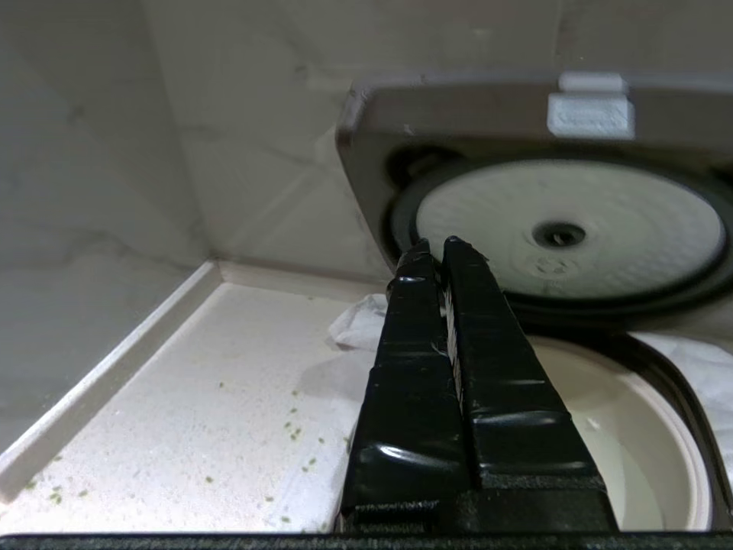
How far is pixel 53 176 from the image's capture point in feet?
1.725

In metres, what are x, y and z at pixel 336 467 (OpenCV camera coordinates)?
(-0.029, 0.192, 0.492)

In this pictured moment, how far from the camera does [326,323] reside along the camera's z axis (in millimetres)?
645

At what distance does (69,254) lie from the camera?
22.12 inches

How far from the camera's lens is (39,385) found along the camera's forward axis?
55.2 cm

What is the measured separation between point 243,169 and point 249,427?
0.358 m

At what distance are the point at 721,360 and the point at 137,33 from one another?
0.776 m

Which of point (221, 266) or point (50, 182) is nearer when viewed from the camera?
point (50, 182)

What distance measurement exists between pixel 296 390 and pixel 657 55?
508 mm

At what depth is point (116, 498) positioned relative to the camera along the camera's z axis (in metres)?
0.486

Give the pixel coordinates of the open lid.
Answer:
[602,122]

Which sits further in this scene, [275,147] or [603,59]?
[275,147]

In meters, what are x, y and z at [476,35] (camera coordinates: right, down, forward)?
(0.112, -0.243, 0.490)

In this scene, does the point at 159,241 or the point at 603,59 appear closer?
the point at 603,59

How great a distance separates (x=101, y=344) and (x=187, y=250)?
0.177 m

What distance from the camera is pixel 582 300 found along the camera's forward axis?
392 mm

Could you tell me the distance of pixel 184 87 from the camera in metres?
0.647

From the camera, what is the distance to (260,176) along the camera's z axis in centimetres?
70.2

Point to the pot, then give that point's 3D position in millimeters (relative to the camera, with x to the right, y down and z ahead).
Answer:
[625, 435], at (225, 140, 406)
